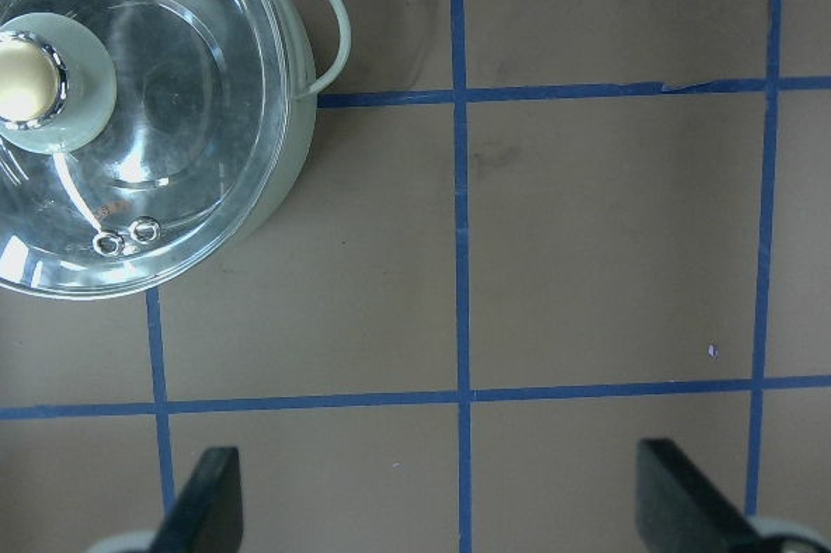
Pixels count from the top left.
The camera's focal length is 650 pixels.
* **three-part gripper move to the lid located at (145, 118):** left: 15.1 centimetres, then up: 9.5 centimetres, then forward: 22.5 centimetres
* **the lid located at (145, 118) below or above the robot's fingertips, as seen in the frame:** above
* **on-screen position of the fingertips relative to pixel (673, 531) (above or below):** above
